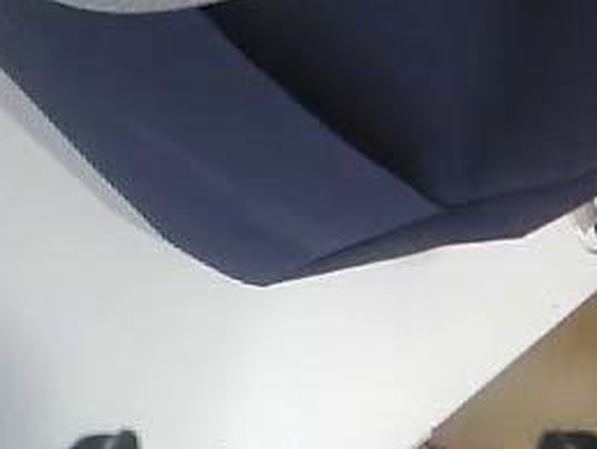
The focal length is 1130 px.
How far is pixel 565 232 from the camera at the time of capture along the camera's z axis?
41.1 centimetres

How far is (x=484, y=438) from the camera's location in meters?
1.227

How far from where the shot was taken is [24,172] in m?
0.328

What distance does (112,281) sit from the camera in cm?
33.9

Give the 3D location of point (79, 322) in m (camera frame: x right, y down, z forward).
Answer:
(-0.064, 0.029, 0.334)

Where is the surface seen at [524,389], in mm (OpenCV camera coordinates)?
(251, 184, 1261)

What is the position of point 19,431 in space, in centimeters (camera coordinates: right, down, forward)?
(-7.9, 5.9, 32.7)

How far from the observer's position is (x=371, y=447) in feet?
1.236

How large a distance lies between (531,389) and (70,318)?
100.1 centimetres

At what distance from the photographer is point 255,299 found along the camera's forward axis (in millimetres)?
358

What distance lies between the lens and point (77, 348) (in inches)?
13.15

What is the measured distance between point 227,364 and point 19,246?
7.4 cm

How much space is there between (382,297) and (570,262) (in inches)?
3.13

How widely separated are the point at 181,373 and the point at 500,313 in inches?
4.71

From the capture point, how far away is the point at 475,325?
39.5 cm

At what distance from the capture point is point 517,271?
0.402 meters

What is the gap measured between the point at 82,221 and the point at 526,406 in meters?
1.002
